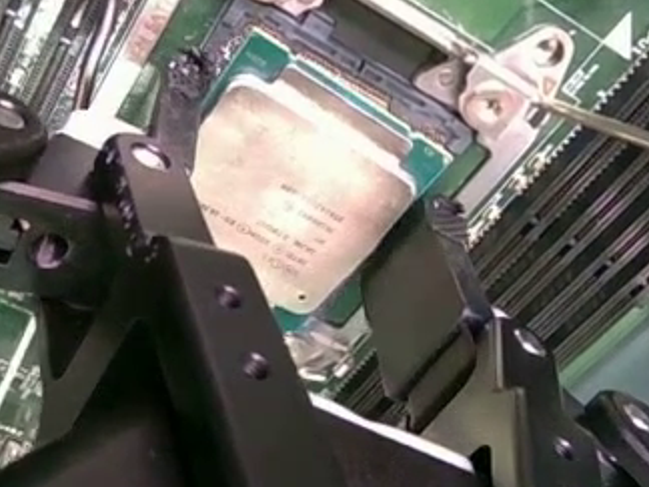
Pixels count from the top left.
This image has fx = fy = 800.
Prompt: Which is the more faraway one, the spot at column 529, row 95 or the spot at column 145, row 329?
Response: spot at column 529, row 95

Prompt: Which has more distance from the camera: the spot at column 111, row 169 or the cpu near column 309, row 187?
Response: cpu near column 309, row 187

Prompt: Distance of the cpu near column 309, row 187 relative to the spot at column 529, row 95 in cm? No need to be exact. Digits only.
Response: 4

